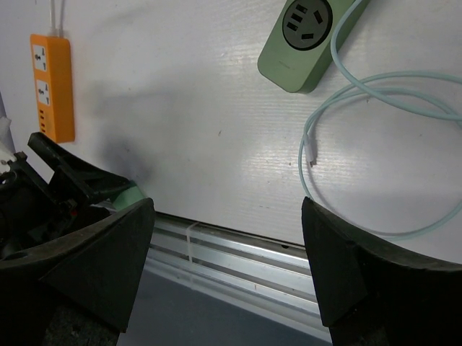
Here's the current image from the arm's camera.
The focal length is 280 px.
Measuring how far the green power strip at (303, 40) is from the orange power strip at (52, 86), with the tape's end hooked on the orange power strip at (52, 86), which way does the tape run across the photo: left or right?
right

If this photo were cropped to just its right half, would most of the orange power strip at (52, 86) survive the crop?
no

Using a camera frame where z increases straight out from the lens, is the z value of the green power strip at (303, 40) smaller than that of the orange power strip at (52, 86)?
yes

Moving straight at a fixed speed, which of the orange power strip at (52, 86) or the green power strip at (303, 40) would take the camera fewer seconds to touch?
the green power strip

